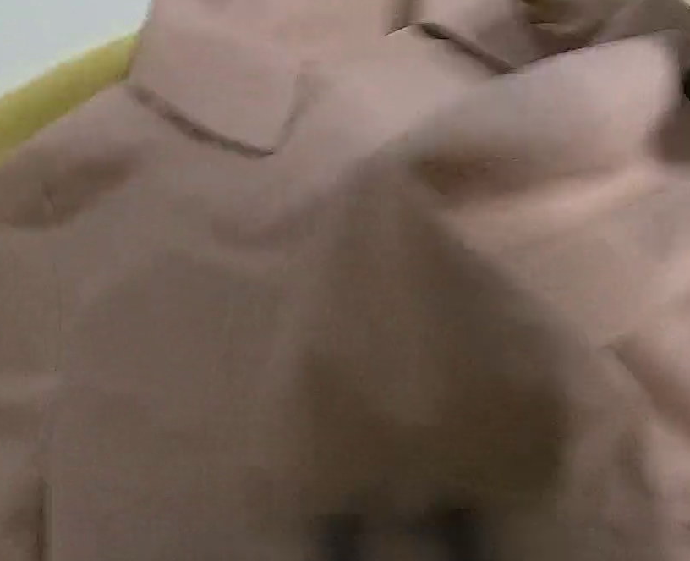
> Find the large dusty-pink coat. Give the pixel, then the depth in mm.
column 360, row 257, 158mm
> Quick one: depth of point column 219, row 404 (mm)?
138mm.
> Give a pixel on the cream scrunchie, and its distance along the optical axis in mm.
Cream scrunchie not found.
